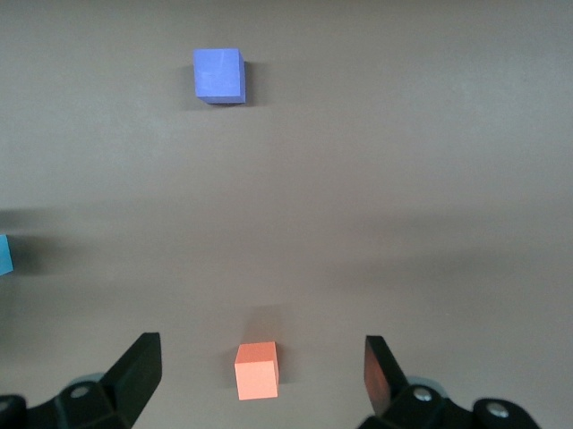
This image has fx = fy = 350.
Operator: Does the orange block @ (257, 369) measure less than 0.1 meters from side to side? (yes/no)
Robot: yes
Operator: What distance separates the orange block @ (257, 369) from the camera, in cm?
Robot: ~53.3 centimeters
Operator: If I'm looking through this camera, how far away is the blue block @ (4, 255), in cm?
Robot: ~54.1 centimeters
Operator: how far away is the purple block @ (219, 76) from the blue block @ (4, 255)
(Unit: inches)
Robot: ~17.4 inches
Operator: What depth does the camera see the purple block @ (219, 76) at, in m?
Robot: ~0.454 meters
